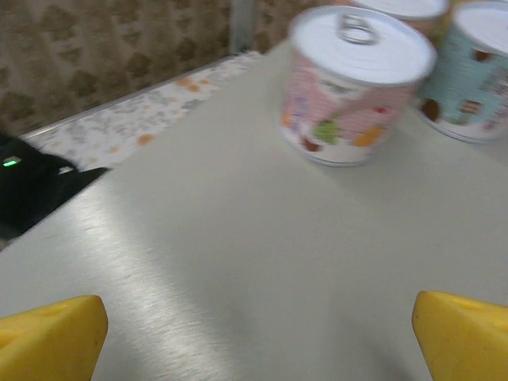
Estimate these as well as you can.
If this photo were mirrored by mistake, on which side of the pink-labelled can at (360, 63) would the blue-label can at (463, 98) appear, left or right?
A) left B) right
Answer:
A
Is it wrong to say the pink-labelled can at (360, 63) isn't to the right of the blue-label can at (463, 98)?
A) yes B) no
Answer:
B
